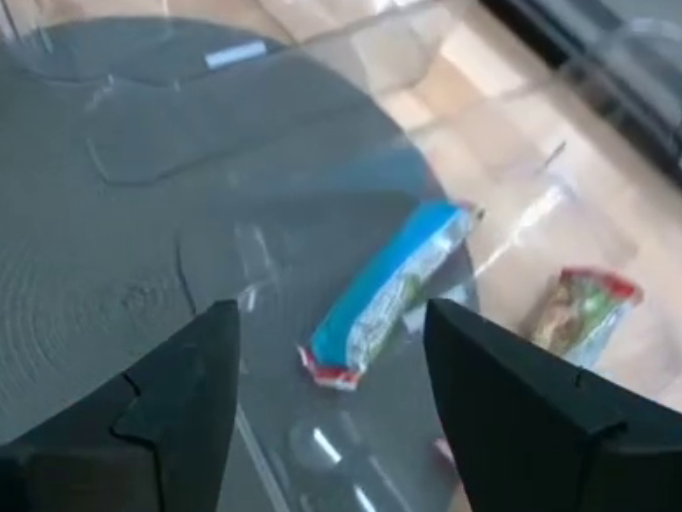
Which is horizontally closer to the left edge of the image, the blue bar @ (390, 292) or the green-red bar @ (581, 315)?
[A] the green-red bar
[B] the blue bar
[B] the blue bar
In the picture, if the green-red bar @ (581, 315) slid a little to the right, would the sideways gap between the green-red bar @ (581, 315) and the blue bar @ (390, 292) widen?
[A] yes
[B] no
[A] yes
